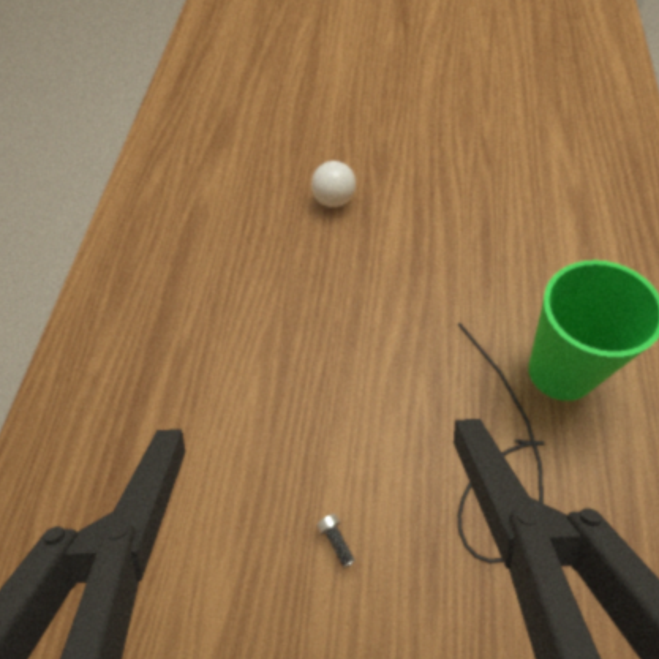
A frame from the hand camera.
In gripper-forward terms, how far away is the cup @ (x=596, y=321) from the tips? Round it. 19 centimetres
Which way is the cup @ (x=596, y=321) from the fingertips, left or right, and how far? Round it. 19 centimetres right
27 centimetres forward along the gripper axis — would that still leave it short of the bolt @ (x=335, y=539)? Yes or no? no
